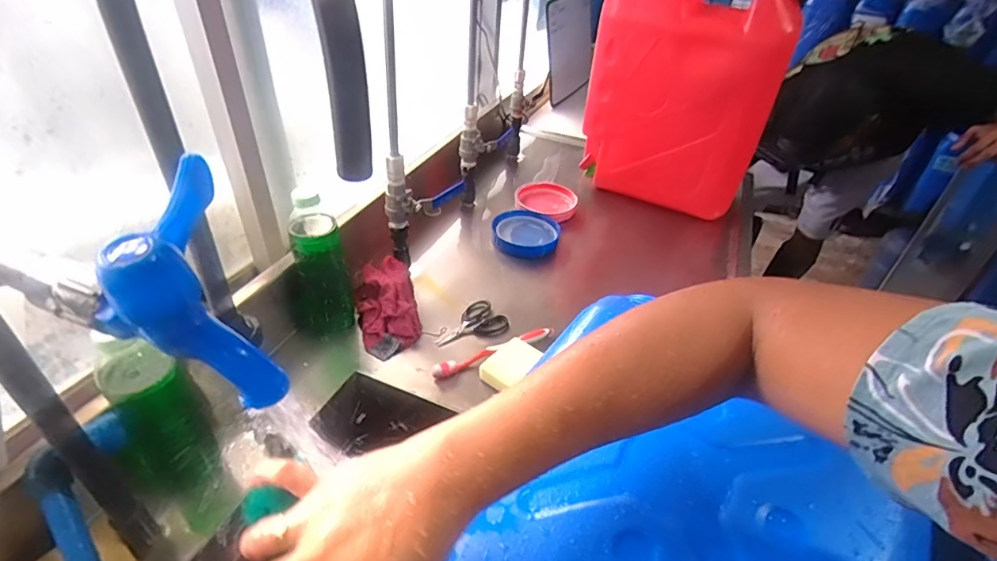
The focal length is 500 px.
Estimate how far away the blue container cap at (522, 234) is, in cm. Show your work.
Edges: (491, 233), (561, 233)
Actual size: about 12.5 cm
Apparent size = 561 - 491 = 70 px
Distance from the camera = focal length * actual size / apparent size = 500 * 12.5 / 70 = 89.3 cm
